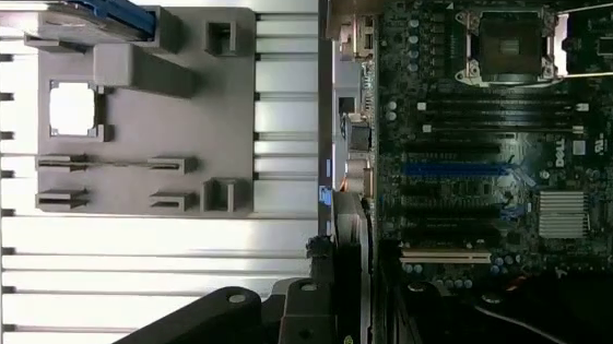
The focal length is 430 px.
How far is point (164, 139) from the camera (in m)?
0.43
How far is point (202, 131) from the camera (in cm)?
42.7
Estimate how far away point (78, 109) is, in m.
0.42
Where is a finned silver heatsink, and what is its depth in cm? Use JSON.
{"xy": [563, 209], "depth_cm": 40.1}
